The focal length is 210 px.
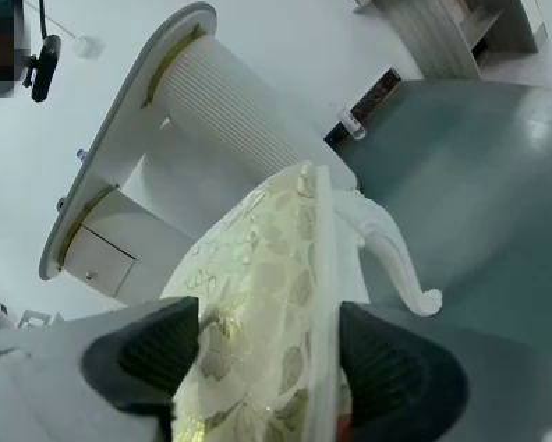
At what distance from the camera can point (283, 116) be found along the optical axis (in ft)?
1.830

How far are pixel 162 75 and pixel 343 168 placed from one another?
2.057 feet

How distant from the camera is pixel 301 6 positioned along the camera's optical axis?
673 mm

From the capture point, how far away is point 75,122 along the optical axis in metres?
0.782

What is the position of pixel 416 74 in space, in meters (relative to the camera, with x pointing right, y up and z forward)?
(0.787, 0.779, 0.876)

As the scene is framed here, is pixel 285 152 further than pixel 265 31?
No

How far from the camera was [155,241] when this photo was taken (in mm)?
770

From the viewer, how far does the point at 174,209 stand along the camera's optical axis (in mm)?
1143

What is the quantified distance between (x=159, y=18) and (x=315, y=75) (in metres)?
0.790

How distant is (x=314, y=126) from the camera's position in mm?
992

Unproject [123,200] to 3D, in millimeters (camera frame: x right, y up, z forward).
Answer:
(-609, 71, 724)

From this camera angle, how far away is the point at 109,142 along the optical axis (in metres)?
0.473

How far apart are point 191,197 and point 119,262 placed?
21.87 inches

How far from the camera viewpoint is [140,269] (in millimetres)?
695

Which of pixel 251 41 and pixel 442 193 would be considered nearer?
pixel 442 193

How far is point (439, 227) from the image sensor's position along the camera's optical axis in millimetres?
455

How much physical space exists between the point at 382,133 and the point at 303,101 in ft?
1.326

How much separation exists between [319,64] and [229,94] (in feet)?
2.087

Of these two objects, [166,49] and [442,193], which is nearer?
[166,49]

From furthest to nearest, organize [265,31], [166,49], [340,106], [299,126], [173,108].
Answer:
[340,106] > [265,31] > [299,126] > [173,108] > [166,49]

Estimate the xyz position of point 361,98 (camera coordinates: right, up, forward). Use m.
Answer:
(0.451, 0.621, 0.937)

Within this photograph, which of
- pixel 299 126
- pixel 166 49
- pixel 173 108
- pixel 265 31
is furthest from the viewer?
pixel 265 31

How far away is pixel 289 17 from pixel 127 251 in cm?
120.2
